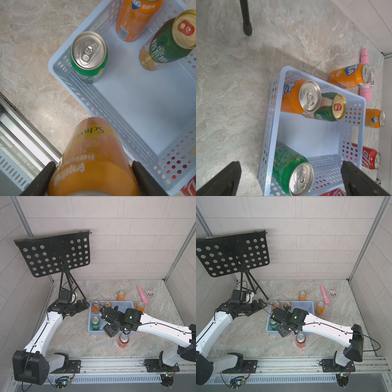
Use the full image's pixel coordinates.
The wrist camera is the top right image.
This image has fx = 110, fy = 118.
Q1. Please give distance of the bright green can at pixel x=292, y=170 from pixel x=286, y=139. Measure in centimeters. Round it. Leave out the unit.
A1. 12

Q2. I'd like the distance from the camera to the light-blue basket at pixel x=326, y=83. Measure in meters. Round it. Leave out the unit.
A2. 0.27

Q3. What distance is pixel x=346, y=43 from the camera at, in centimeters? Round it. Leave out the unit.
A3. 47

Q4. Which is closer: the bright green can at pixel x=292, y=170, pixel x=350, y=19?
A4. bright green can at pixel x=292, y=170

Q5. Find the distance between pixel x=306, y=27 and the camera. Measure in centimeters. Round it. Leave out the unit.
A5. 35

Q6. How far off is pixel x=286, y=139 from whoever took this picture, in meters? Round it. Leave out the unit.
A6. 0.29

